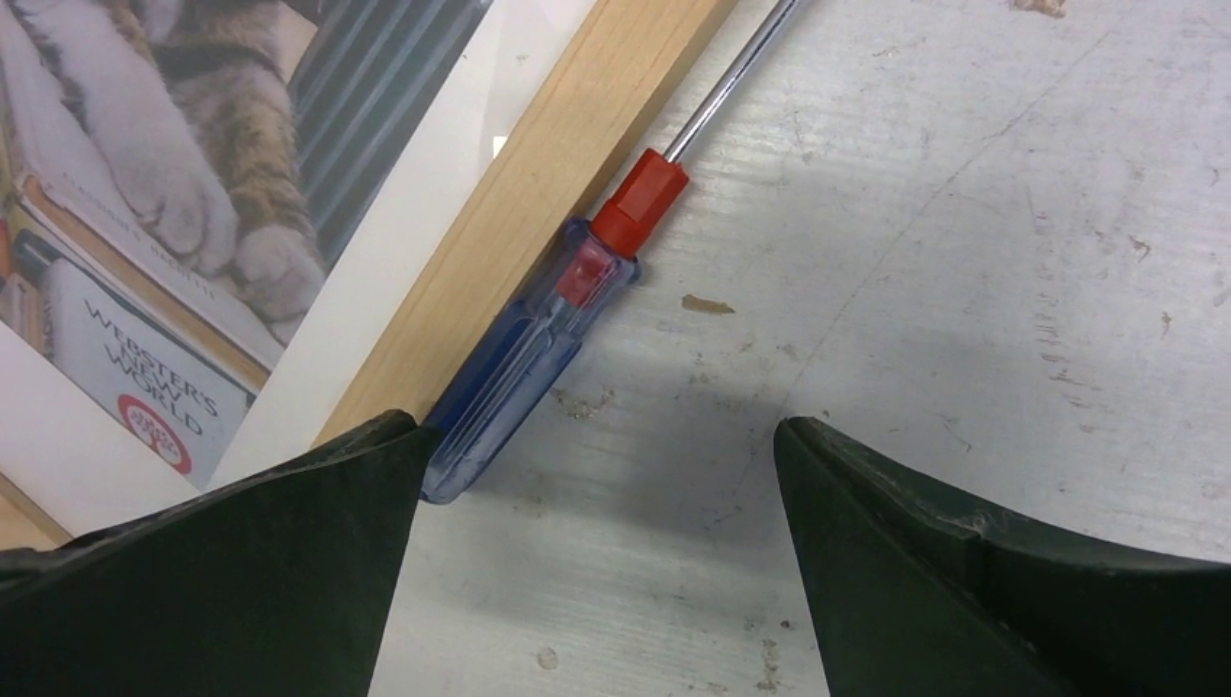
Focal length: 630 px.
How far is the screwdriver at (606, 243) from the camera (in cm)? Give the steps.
Actual size ≈ 1.9 cm
Opposite edges: (573, 217), (639, 270)
Apparent size = sqrt((639 - 573)^2 + (270 - 217)^2) = 85 px
Depth = focal length * actual size / apparent size = 630 * 1.9 / 85 = 14.1 cm
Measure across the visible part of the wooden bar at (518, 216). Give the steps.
Actual size ≈ 2.1 cm
Opposite edges: (477, 187), (552, 239)
Apparent size = sqrt((552 - 477)^2 + (239 - 187)^2) = 91 px
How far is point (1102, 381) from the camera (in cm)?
13.5
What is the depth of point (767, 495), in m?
0.16
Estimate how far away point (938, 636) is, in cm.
7.8
